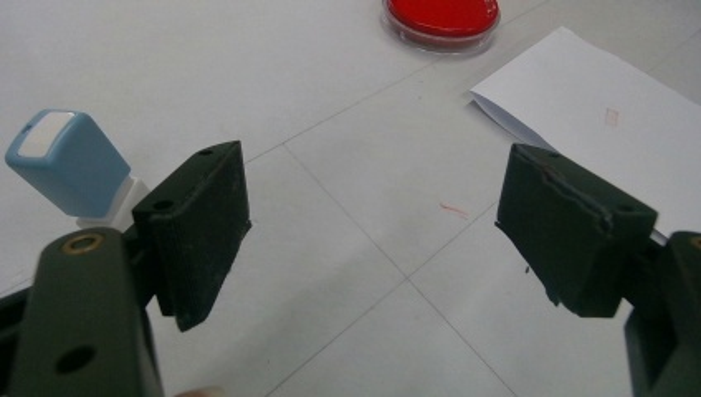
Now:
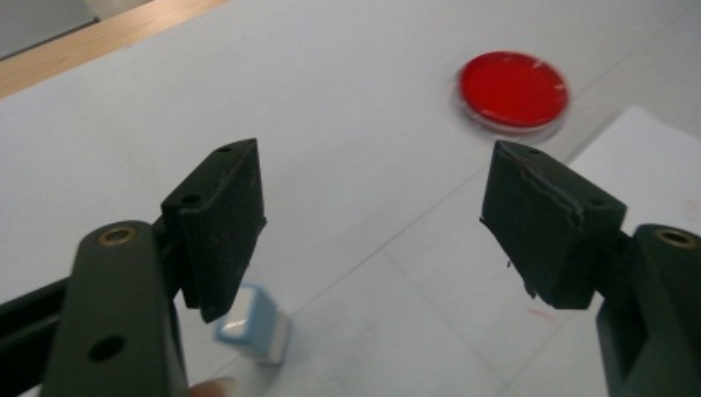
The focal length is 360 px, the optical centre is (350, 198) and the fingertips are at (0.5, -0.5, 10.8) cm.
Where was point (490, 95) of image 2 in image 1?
[421, 8]
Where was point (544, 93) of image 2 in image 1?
[475, 4]
